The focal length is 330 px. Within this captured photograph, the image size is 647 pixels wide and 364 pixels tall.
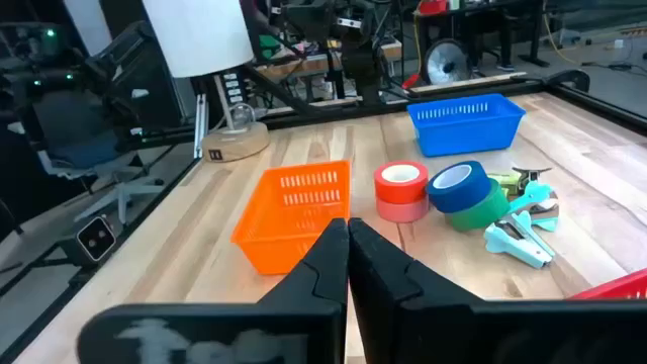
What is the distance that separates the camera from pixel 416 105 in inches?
22.55

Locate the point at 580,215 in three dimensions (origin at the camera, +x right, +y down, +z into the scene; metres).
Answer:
(0.270, 0.035, 0.340)

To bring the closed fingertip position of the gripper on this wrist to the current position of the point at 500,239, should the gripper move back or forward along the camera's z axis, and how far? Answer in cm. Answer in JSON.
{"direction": "forward", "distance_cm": 19.7}

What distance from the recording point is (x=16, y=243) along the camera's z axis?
2.049 meters

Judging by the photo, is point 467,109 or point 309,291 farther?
point 467,109

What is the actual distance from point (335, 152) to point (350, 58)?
220mm

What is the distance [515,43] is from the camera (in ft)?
12.701

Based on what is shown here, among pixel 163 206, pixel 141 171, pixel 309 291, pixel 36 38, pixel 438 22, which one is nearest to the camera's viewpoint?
pixel 309 291

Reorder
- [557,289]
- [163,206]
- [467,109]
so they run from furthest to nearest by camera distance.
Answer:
[467,109] > [163,206] > [557,289]

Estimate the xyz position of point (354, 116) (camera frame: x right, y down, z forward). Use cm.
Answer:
(7.1, -14.8, 74.0)

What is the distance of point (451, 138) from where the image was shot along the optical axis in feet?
1.591

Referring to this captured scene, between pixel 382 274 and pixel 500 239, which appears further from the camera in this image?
pixel 500 239

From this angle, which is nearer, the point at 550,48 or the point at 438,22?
the point at 438,22

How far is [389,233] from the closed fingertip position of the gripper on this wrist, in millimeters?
269

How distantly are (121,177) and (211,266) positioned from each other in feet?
8.676

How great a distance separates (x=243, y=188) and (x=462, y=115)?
394mm

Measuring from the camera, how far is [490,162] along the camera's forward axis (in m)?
0.469

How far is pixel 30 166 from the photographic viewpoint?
2.217 m

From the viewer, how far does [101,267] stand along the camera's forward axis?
1.315ft

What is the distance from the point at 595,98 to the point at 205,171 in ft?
2.324

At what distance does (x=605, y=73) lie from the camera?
327.7 cm

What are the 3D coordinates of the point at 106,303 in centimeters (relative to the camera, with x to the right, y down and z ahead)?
(-22.7, 12.8, 34.1)

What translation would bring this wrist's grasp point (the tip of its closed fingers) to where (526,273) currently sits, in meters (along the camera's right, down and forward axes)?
(0.169, 0.062, 0.178)

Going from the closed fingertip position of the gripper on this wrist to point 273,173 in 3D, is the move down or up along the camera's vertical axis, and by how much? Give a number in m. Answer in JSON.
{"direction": "up", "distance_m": 0.030}

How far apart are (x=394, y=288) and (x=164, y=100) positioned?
262.2 centimetres

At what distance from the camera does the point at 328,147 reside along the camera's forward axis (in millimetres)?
622

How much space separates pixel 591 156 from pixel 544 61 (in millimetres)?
4116
